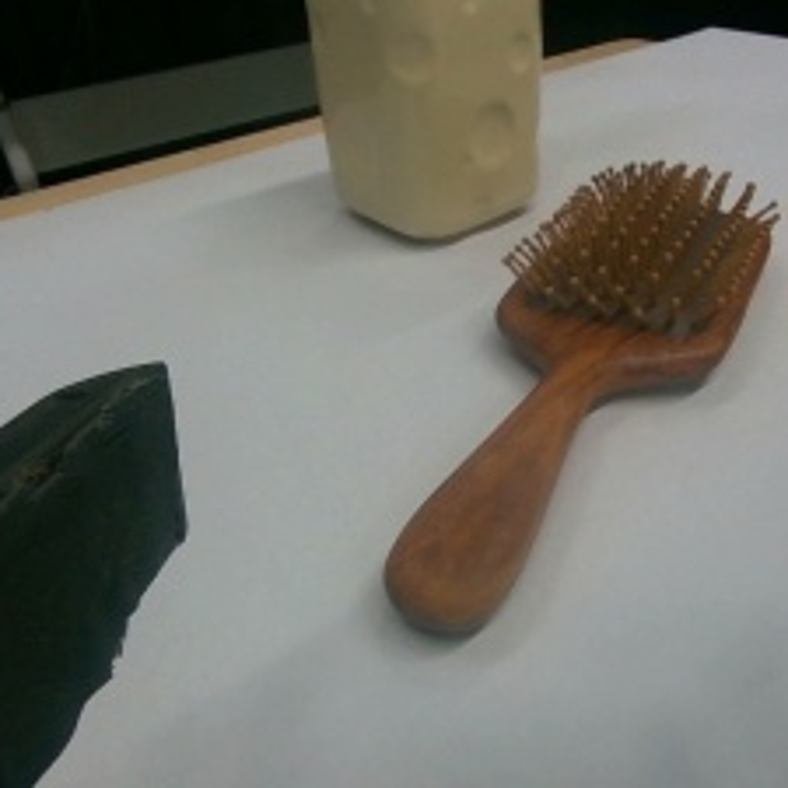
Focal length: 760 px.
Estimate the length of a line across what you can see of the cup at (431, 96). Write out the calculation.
Real span ≈ 10.1 cm
Edges: (320, 96), (541, 96)
Apparent span = 541 - 320 = 221 px
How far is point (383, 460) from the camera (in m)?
0.234
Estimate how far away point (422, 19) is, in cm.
29.5
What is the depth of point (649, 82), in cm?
56.8
